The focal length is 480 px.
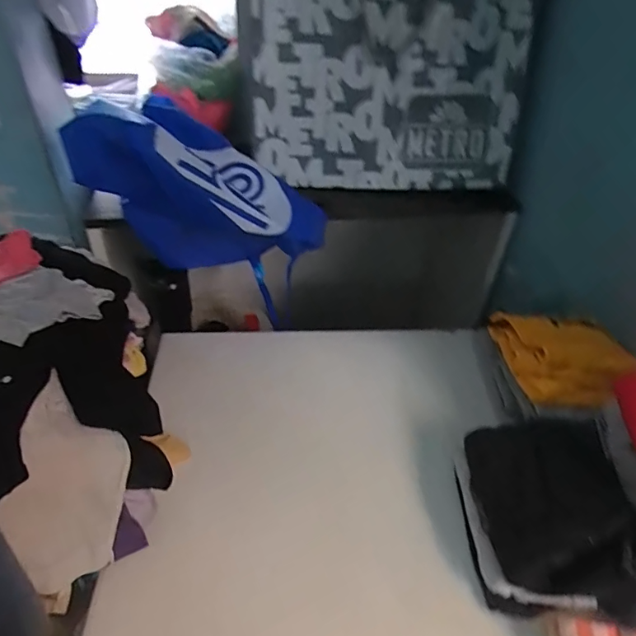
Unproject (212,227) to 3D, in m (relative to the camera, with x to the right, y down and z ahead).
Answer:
(-0.173, -0.148, 0.784)

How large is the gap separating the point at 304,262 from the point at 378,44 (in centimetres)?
42.6

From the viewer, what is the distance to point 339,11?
0.778 meters

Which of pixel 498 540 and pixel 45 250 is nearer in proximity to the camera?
pixel 498 540

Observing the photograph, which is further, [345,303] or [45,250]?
[345,303]

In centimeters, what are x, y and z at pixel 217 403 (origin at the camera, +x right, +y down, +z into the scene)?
(-16.0, 13.6, 75.8)

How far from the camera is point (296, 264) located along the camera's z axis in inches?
40.21

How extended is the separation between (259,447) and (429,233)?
569 millimetres

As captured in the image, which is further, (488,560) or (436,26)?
(436,26)

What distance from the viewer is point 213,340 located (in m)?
0.879

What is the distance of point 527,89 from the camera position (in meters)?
0.845

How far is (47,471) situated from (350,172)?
68.5 centimetres

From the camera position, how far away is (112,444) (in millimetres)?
533

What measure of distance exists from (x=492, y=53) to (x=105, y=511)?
3.033ft

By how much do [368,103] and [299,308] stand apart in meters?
0.475

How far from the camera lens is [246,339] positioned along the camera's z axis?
2.889ft

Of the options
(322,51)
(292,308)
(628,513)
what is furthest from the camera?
(292,308)

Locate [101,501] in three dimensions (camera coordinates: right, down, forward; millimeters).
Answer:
(-244, 206, 537)

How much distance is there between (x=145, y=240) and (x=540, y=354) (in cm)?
69.2

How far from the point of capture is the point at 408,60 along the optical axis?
79.2 centimetres

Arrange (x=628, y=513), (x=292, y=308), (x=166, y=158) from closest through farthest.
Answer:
1. (x=628, y=513)
2. (x=166, y=158)
3. (x=292, y=308)

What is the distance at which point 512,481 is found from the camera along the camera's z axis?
599mm

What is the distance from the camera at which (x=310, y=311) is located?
3.730 ft
